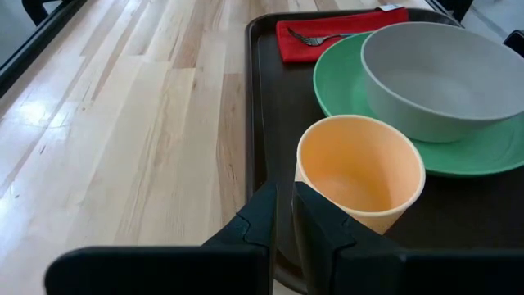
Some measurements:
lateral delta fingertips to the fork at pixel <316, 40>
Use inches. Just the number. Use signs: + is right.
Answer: 3.0
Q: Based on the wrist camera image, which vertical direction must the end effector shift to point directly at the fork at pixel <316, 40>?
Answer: up
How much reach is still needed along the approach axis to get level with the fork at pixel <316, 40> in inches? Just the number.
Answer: 14.7
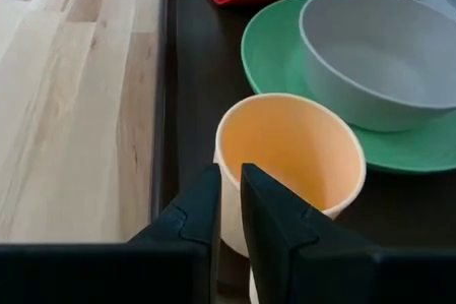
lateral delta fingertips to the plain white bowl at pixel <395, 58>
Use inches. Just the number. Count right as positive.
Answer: 8.0
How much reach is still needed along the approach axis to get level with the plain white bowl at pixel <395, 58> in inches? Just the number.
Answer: 10.7
